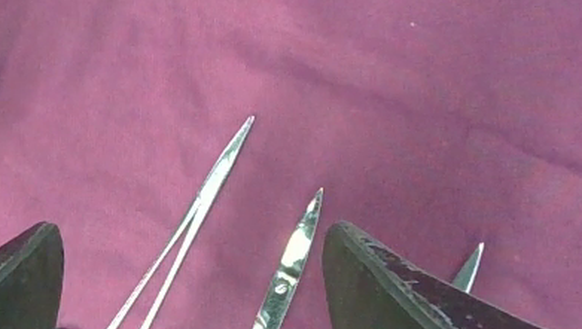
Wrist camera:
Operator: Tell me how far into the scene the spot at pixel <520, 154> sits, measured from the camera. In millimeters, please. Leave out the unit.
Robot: 294
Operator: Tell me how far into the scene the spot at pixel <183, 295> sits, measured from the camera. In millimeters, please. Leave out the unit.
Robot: 293
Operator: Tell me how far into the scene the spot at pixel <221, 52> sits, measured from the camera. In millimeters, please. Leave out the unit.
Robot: 310
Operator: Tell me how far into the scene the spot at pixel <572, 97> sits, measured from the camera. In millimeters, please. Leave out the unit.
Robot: 297
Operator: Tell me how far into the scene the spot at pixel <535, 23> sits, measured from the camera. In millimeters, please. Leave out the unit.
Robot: 303
